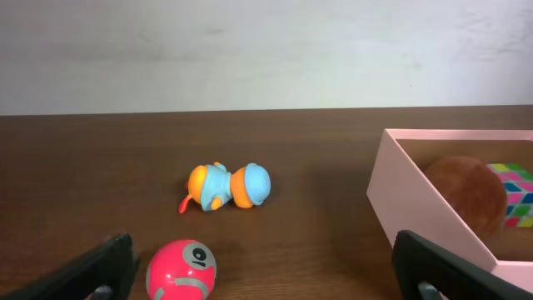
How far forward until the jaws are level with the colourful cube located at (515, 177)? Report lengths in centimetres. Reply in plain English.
In the pointing direction, the distance still to close between the jaws and the colourful cube located at (515, 177) is 20.6 centimetres.
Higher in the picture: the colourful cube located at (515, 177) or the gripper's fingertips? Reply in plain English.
The colourful cube located at (515, 177) is higher in the picture.
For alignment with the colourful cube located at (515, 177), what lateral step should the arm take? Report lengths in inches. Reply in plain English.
To line the gripper up with the colourful cube located at (515, 177), it needs to move 11.8 inches right.
